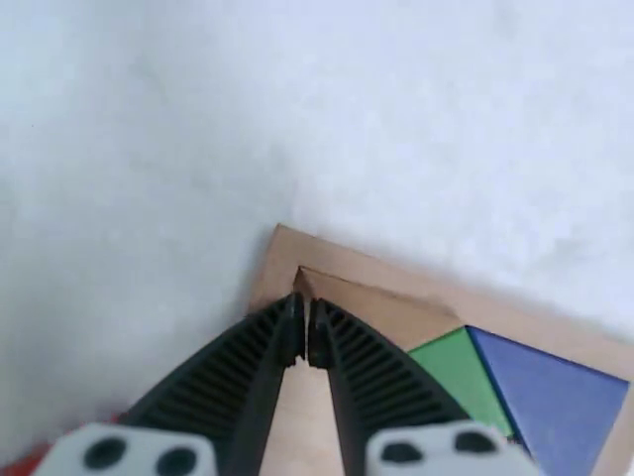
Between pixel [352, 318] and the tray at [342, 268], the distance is 20 mm.
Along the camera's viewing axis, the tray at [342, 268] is 130 mm out.
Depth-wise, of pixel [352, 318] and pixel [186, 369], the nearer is pixel [186, 369].
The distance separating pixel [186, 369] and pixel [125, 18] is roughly 108 mm.
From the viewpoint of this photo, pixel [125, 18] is 136 mm away.
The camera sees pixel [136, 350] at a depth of 142 mm.
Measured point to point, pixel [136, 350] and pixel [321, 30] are 114 mm apart.
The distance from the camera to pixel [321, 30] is 133 mm.
